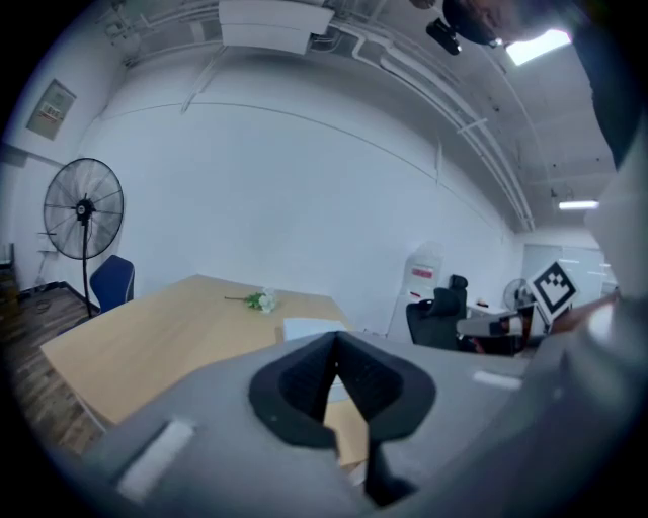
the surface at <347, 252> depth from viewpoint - 114.5 cm
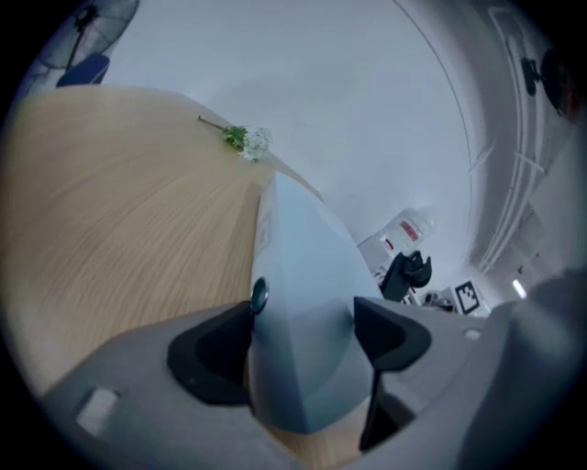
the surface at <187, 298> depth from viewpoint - 8.8 cm
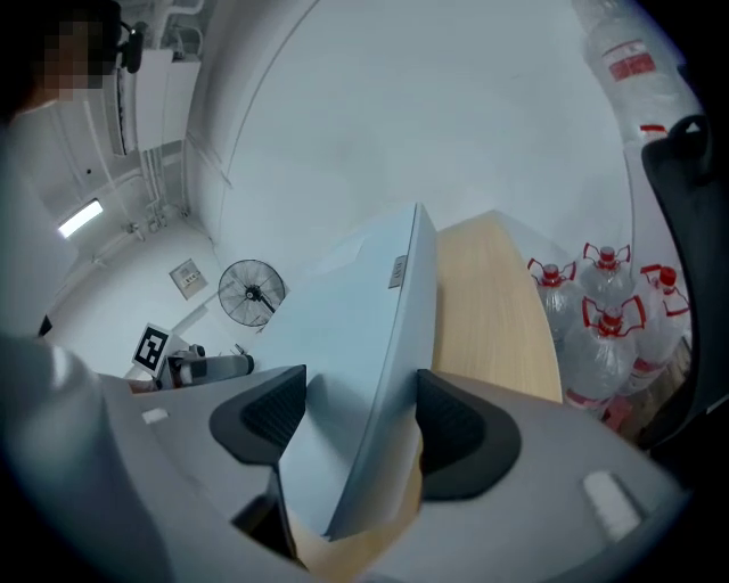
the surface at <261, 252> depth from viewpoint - 166.5 cm
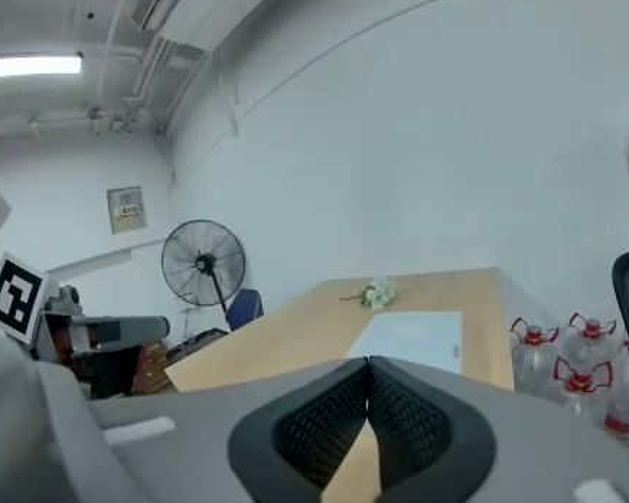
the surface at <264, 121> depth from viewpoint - 148.4 cm
